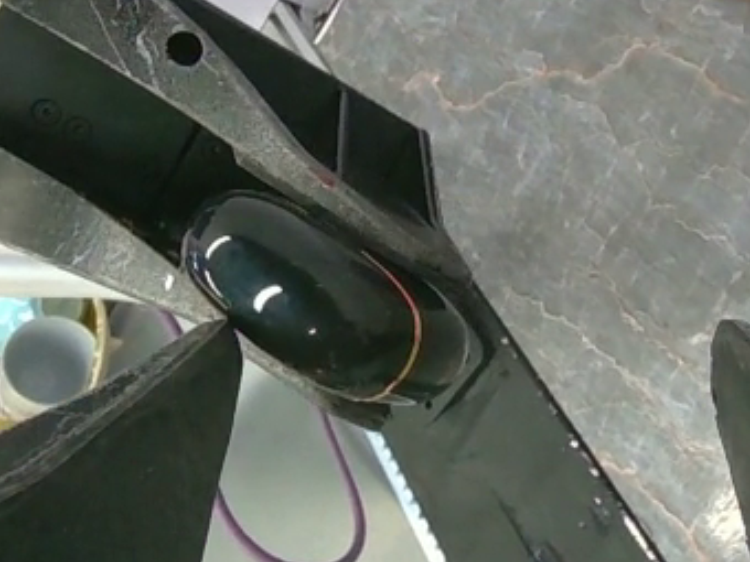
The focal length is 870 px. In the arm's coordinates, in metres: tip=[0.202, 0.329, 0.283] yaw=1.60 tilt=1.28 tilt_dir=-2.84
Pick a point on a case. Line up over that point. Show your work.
Case: at (309, 300)
Going straight down, the gripper lands at: (474, 340)
Error right in the image: about -0.013 m
Error up in the image: about 0.005 m
Image right, in the arm's axes = (cos(yaw), sin(yaw)) = (cos(1.60), sin(1.60)) = (-0.029, 1.000)
Image up, in the arm's axes = (-sin(yaw), cos(yaw)) = (-1.000, -0.029)
Move = error right * image right + error up * image up = -0.013 * (-0.029, 1.000) + 0.005 * (-1.000, -0.029) = (-0.005, -0.013) m
Target = tip + move = (0.202, 0.329) + (-0.005, -0.013) = (0.197, 0.316) m
Distance to move = sqrt((-0.005)^2 + (-0.013)^2) = 0.014 m
Already lined up (within 0.02 m)? 0.014 < 0.02, so yes
